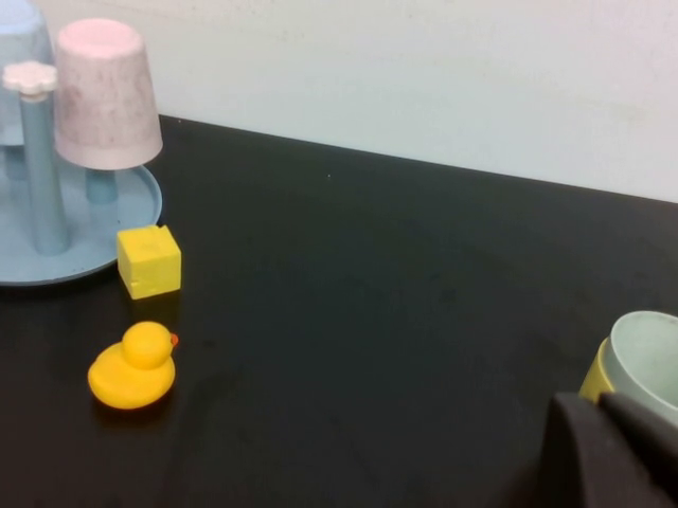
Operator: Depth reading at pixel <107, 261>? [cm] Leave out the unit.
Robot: 43.7
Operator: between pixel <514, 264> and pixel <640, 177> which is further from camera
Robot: pixel <640, 177>
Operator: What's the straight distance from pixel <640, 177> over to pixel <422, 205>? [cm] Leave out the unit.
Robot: 22.6
